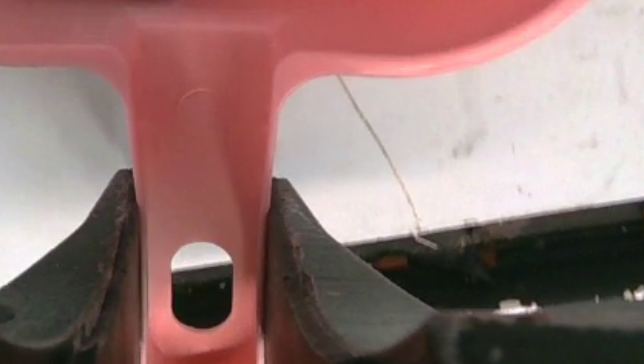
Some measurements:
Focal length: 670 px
Give me the direct distance from the surface at (156, 25) to the surface at (522, 278). Use millimetres. A rough figure will do.
122 mm

Taking depth into account, what's the distance between the surface at (155, 239) and the surface at (295, 258) (millimetres)? A rough figure will do.
40 mm

For this image, is the camera closer to the surface at (522, 278) or not, when compared with the surface at (156, 25)?
No

Am I right that the surface at (155, 239) is closer to the camera than the surface at (589, 171), or not?
Yes

What is the depth value of the surface at (593, 16) (millimetres)? A rough figure will do.
145 mm

